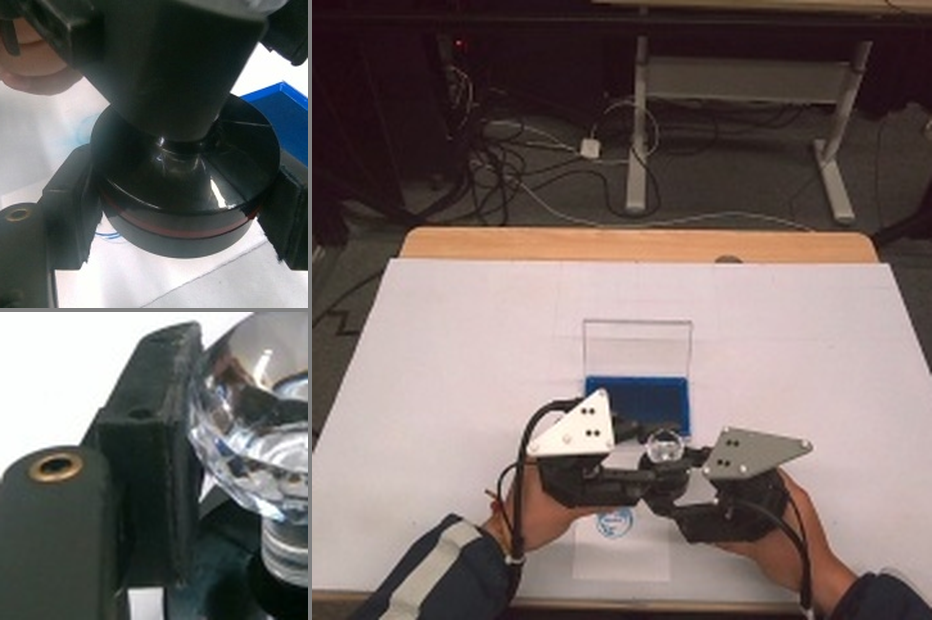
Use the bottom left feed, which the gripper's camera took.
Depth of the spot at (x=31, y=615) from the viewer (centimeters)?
about 5.8 centimeters
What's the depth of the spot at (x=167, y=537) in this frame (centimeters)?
about 8.6 centimeters
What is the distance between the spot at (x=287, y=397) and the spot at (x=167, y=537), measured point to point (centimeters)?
about 2.6 centimeters
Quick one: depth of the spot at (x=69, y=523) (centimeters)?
about 7.1 centimeters
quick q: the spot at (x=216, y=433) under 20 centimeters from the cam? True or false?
true
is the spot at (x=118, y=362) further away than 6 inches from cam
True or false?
true
